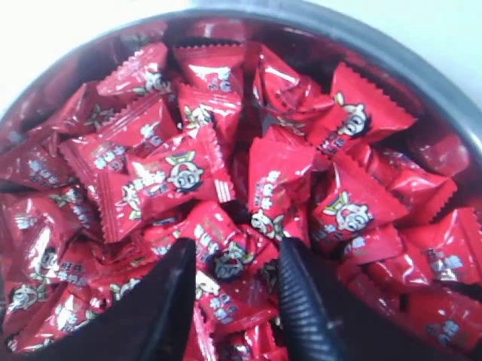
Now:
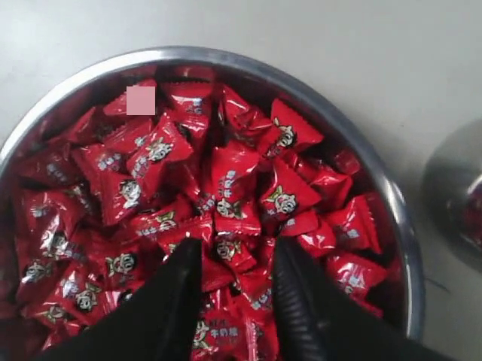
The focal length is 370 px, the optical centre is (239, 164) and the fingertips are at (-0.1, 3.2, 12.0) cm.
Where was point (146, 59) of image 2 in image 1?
[153, 12]
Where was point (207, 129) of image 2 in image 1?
[239, 112]
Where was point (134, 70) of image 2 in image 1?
[137, 30]
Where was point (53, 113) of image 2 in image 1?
[35, 93]
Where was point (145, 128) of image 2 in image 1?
[154, 113]
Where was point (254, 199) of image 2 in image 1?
[306, 211]
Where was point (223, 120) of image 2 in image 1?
[261, 99]
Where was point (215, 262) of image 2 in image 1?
[252, 292]
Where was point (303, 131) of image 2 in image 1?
[382, 113]
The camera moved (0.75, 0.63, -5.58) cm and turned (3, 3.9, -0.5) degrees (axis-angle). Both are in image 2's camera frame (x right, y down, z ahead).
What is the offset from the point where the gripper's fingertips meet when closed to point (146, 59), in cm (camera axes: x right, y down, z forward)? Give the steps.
In image 1: (153, 12)
Lens distortion: small
Corrected for the turn = (153, 12) rotated by (-3, -3.9, 0.5) degrees = (129, 31)
Parallax in y = 31 - 59 = -28 px
Pixels from centre = 31 - 164 = -133 px
Depth = (focal length * move down - pixels from centre * move ahead) / parallax = (370 * 0.63 - (-133) * (-5.58)) / (-28) = (233.1 - 742.14) / (-28) = -509.04 / (-28) = 18.2 cm
Right of the camera = (x - centre x) * depth / focal length = (146 - 239) * 18.2 / 370 = -4.6 cm
Down from the camera = (y - centre y) * depth / focal length = (59 - 164) * 18.2 / 370 = -5.2 cm
Offset = (right, down, depth) - fingertips = (-4.6, -5.2, 18.2) - (-0.1, 3.2, 12.0) = (-4.5, -8.4, 6.2) cm
Between the fingers? no
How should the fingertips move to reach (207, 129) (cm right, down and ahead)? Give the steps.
In image 1: (239, 112)
Lens distortion: small
Corrected for the turn = (239, 112) rotated by (-3, -3.9, 0.5) degrees = (214, 131)
Parallax in x = 214 - 207 = 7 px, too small to triangulate
Depth ~ 19.4 cm
Right of the camera = (x - centre x) * depth / focal length = (207 - 239) * 19.4 / 370 = -1.7 cm
Down from the camera = (y - centre y) * depth / focal length = (129 - 164) * 19.4 / 370 = -1.8 cm
Offset = (right, down, depth) - fingertips = (-1.7, -1.8, 19.4) - (-0.1, 3.2, 12.0) = (-1.6, -5.0, 7.4) cm
Between the fingers? no
